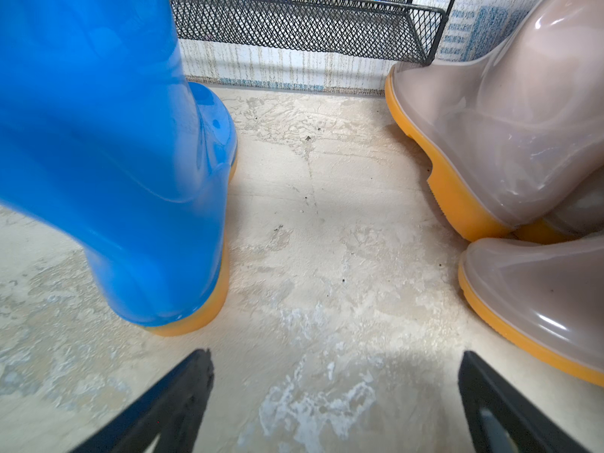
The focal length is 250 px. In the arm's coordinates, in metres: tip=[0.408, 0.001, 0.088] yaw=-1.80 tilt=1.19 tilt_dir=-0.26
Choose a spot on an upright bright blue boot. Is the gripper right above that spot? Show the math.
Upright bright blue boot: pixel (104, 156)
Where the gripper would land: (327, 396)
Error right in the image ~ -0.075 m
Error up in the image ~ 0.040 m
Image right, in the arm's axes = (cos(yaw), sin(yaw)) = (cos(-1.80), sin(-1.80)) = (-0.227, -0.974)
Image up, in the arm's axes = (-sin(yaw), cos(yaw)) = (0.974, -0.227)
Move = error right * image right + error up * image up = -0.075 * (-0.227, -0.974) + 0.040 * (0.974, -0.227) = (0.056, 0.064) m
Target = tip + move = (0.408, 0.001) + (0.056, 0.064) = (0.464, 0.065) m
Length of the move = sqrt(0.056**2 + 0.064**2) = 0.085 m
Lined up (within 0.02 m)? 0.085 >= 0.02, so no
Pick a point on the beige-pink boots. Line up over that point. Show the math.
Beige-pink boots: pixel (536, 137)
Where the gripper would land: (327, 396)
Error right in the image ~ 0.125 m
Error up in the image ~ 0.119 m
Image right, in the arm's axes = (cos(yaw), sin(yaw)) = (cos(-1.80), sin(-1.80)) = (-0.227, -0.974)
Image up, in the arm's axes = (-sin(yaw), cos(yaw)) = (0.974, -0.227)
Move = error right * image right + error up * image up = 0.125 * (-0.227, -0.974) + 0.119 * (0.974, -0.227) = (0.088, -0.149) m
Target = tip + move = (0.408, 0.001) + (0.088, -0.149) = (0.496, -0.148) m
Length of the move = sqrt(0.088**2 + (-0.149)**2) = 0.173 m
Lined up already (within 0.02 m)? 0.173 >= 0.02, so no
